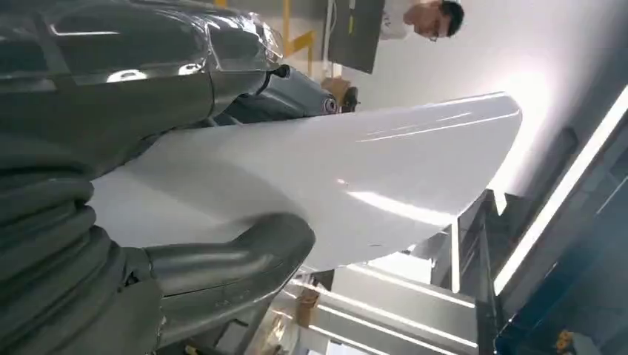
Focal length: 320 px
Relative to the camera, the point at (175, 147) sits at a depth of 10.8 cm.
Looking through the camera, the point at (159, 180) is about 11.3 cm away.
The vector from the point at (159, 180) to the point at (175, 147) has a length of 1.5 cm.
